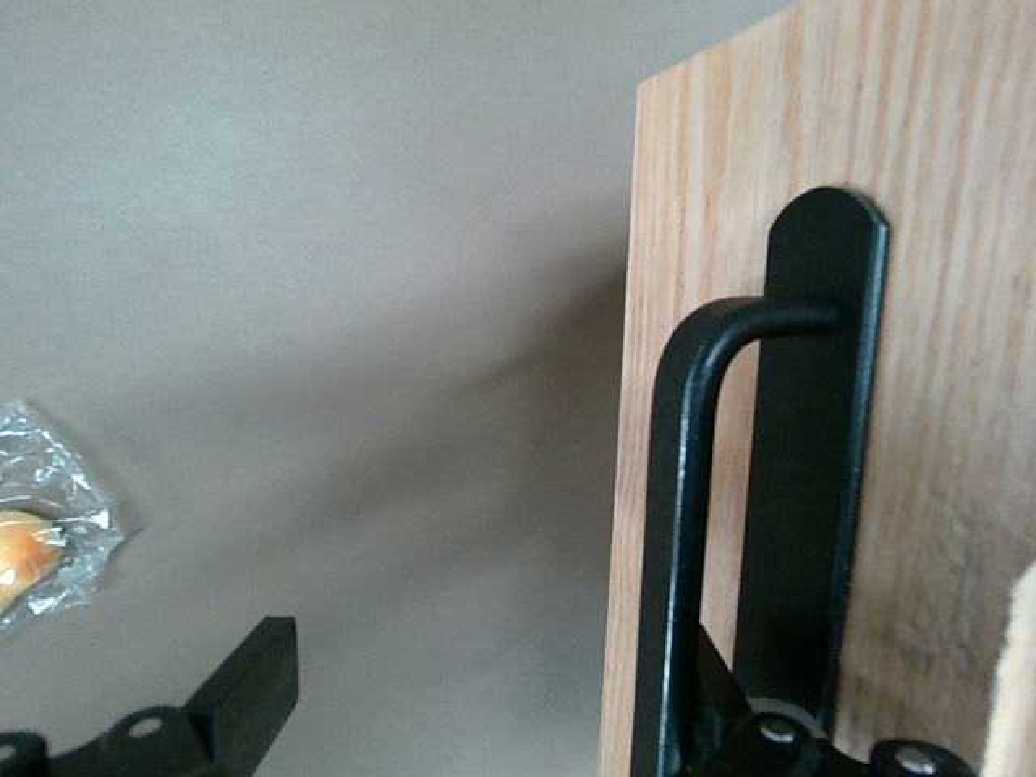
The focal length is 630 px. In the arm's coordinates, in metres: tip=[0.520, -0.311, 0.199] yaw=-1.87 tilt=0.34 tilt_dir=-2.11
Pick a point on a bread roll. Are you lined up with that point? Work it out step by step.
Bread roll: pixel (29, 541)
Where the gripper would land: (382, 413)
Error right in the image ≈ -0.163 m
Error up in the image ≈ -0.039 m
Image right, in the arm's axes = (cos(yaw), sin(yaw)) = (cos(-1.87), sin(-1.87)) = (-0.295, -0.956)
Image up, in the arm's axes = (-sin(yaw), cos(yaw)) = (0.956, -0.295)
Move = error right × image right + error up × image up = -0.163 × (-0.295, -0.956) + (-0.039) × (0.956, -0.295) = (0.011, 0.167) m
Target = tip + move = (0.520, -0.311) + (0.011, 0.167) = (0.531, -0.144) m
Distance to move = √(0.011² + 0.167²) = 0.167 m
Lined up (within 0.02 m)? 0.167 ≥ 0.02, so no
